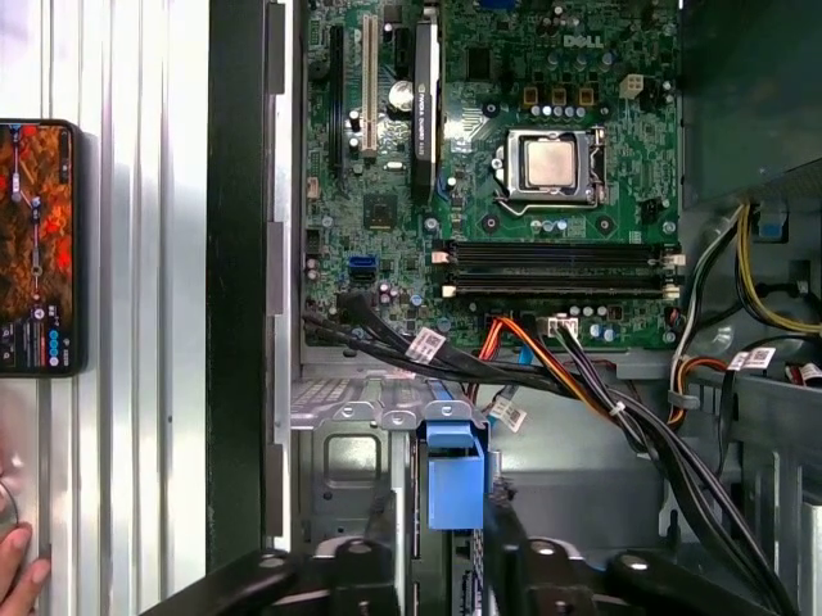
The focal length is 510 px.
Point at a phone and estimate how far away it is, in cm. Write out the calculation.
Position in the image: (41, 345)
Opposite edges: (41, 119), (41, 376)
Size in pixels = 376 - 119 = 257 px
Real size ≈ 16.5 cm
Distance = focal length * real size / size in pixels = 510 * 16.5 / 257 = 32.7 cm
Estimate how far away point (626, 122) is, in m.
0.33
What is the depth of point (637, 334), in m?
0.33
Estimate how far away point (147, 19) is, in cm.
33.8
